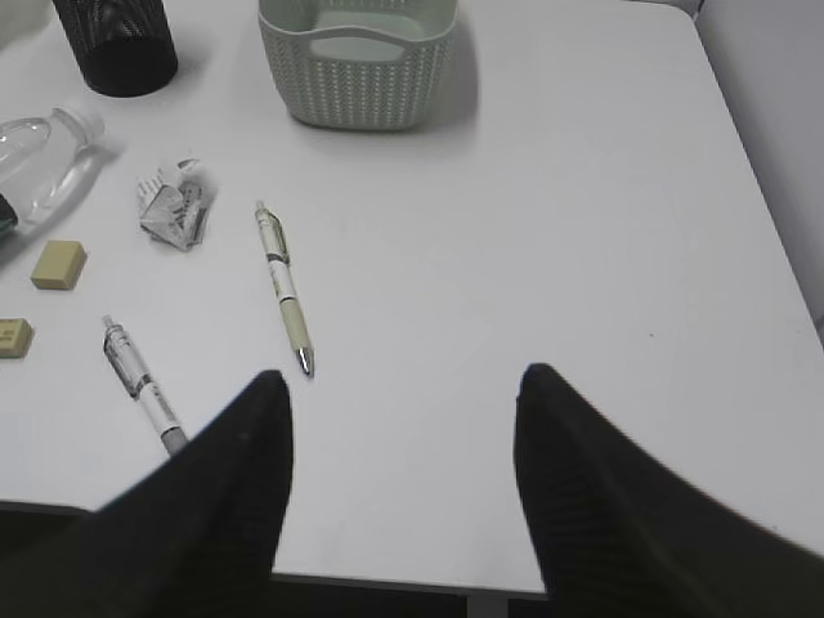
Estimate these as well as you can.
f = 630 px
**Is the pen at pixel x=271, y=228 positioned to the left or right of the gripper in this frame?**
left

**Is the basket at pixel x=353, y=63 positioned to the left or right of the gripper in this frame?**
left

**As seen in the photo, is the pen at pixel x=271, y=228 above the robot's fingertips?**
yes

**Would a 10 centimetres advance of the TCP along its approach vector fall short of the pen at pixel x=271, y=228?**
yes

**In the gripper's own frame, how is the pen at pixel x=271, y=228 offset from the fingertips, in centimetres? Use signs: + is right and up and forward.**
(-9, -7, 32)

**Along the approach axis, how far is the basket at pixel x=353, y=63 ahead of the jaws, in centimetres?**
37

